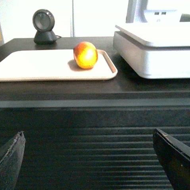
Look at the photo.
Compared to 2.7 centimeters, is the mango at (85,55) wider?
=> yes
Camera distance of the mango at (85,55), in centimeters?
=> 38.0
